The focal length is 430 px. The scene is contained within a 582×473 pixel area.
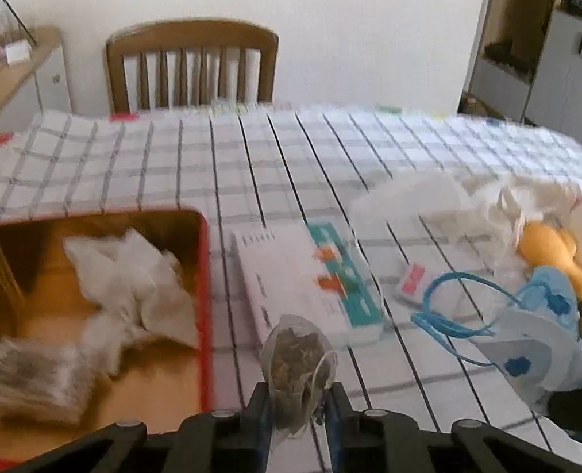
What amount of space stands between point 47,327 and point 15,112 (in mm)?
559

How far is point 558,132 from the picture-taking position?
216.3 centimetres

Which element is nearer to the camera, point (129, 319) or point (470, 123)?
point (129, 319)

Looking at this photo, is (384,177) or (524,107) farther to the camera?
(524,107)

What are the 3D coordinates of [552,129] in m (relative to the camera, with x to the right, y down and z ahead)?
(1.564, -0.699, 2.208)

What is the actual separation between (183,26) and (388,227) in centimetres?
86.0

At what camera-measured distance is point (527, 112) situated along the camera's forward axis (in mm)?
2393

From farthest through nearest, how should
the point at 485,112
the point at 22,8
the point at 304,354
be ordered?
the point at 485,112 > the point at 22,8 > the point at 304,354

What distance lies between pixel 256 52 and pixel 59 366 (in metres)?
0.990

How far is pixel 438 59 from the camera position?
4.219ft

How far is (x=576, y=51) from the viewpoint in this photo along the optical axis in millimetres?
1893

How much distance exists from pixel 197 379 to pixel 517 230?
11.63 inches

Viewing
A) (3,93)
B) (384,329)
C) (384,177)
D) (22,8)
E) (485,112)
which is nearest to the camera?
(384,329)

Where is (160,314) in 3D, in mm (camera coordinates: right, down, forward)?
(-78, 44, 243)

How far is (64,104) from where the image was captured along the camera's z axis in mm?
958

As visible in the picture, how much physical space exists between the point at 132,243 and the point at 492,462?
235 mm

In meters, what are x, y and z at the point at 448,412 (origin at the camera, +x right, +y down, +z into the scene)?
(0.099, 0.108, 0.239)

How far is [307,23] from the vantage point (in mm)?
1125

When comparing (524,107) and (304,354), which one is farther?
(524,107)

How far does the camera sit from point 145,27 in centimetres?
94.8

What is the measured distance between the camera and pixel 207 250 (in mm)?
262

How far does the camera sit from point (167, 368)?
0.828 feet

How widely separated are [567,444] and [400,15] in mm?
1259
